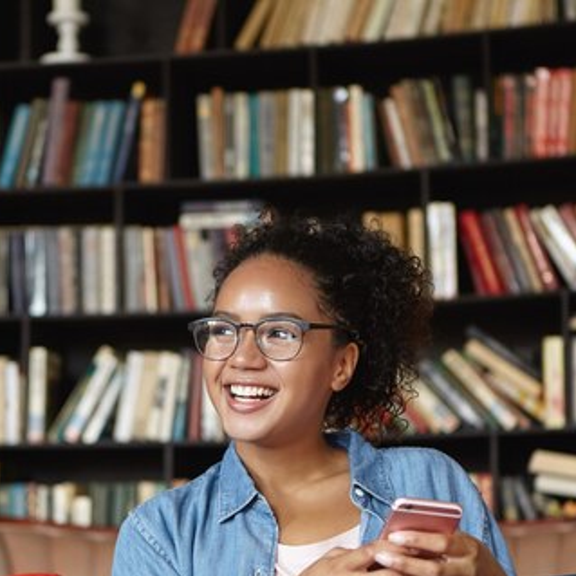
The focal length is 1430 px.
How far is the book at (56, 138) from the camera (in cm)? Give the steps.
Endpoints: (60, 77), (51, 185)
Actual size ~ 32.1 cm
Size in the image = sqrt((60 - 51)**2 + (185 - 77)**2) = 108 px
Depth = focal length * actual size / size in the image = 1430 * 32.1 / 108 = 425.0 cm
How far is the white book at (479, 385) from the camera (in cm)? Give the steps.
Endpoints: (444, 352), (516, 428)
Actual size ~ 28.8 cm
Size in the image = sqrt((516 - 444)**2 + (428 - 352)**2) = 105 px
Depth = focal length * actual size / size in the image = 1430 * 28.8 / 105 = 392.2 cm
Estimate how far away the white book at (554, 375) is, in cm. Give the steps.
Endpoints: (552, 335), (554, 428)
Actual size ~ 25.0 cm
Size in the image = sqrt((554 - 552)**2 + (428 - 335)**2) = 93 px
Depth = focal length * actual size / size in the image = 1430 * 25.0 / 93 = 384.4 cm
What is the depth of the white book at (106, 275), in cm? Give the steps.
Endpoints: (108, 226), (107, 314)
Actual size ~ 25.6 cm
Size in the image = sqrt((108 - 107)**2 + (314 - 226)**2) = 88 px
Depth = focal length * actual size / size in the image = 1430 * 25.6 / 88 = 416.0 cm
